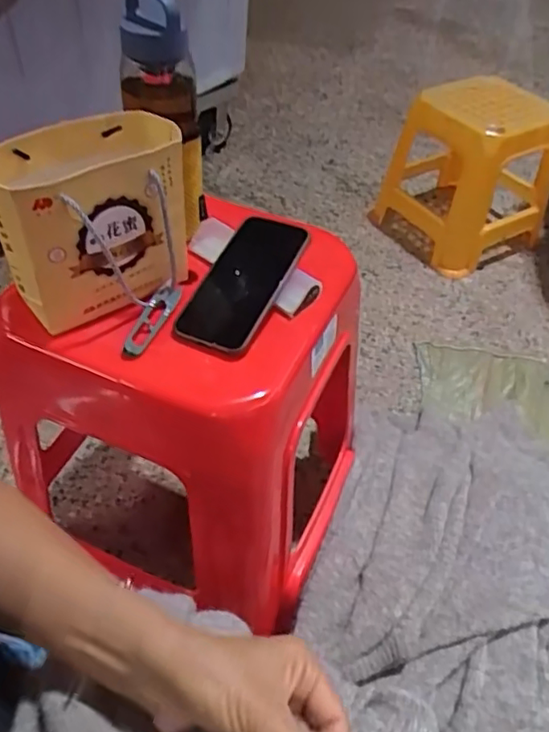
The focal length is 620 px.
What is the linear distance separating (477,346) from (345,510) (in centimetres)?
59.5

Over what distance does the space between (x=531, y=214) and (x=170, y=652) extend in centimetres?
132.6

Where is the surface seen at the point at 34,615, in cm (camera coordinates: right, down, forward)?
(-14.5, 15.1, 36.9)

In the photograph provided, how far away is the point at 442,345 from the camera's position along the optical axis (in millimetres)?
1249

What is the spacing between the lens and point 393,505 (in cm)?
85.8

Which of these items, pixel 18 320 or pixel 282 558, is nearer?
pixel 18 320

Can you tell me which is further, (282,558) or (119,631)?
(282,558)

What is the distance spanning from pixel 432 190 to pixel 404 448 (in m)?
0.883

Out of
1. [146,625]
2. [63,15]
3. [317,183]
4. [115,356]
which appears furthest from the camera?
[317,183]

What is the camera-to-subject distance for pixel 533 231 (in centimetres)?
141.2

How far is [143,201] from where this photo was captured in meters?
0.528

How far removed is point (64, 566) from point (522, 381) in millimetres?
982

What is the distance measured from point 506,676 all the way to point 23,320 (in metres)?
0.672

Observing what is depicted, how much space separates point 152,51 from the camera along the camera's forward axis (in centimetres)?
53.3

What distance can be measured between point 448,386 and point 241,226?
2.139 ft

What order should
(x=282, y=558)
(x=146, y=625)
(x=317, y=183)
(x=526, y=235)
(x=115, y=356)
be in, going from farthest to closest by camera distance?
(x=317, y=183), (x=526, y=235), (x=282, y=558), (x=115, y=356), (x=146, y=625)

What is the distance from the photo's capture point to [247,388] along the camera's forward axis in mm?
543

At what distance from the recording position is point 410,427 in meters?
1.066

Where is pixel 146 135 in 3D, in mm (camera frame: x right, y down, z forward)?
(-111, -201, 543)

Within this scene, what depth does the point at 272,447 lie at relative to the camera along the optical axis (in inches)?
21.93

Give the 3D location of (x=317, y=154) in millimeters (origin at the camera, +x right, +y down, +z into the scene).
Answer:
(118, -577, 1707)

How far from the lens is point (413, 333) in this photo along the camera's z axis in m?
1.263

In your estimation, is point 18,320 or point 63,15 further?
point 63,15
